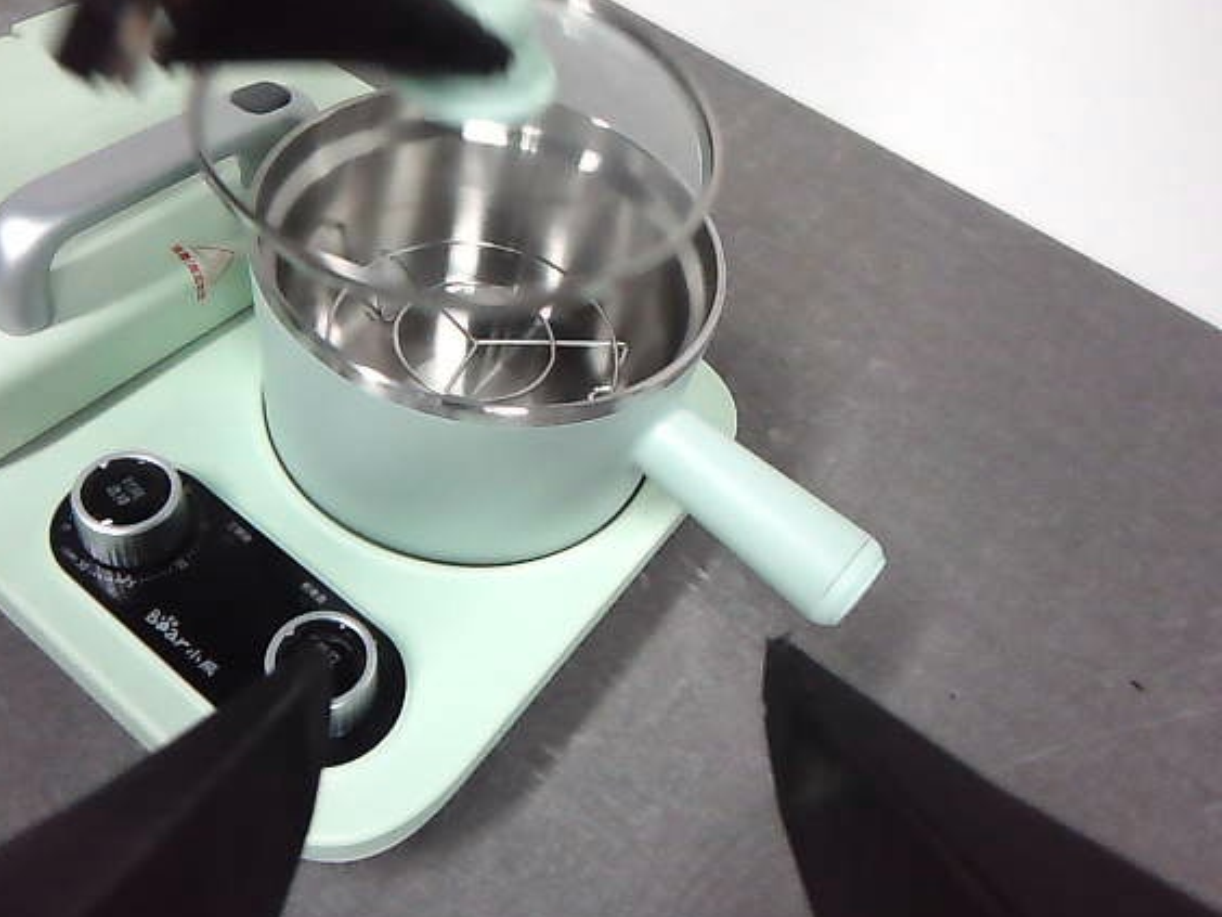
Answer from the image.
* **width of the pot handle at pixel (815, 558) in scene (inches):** 1.1
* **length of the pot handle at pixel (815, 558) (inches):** 3.2
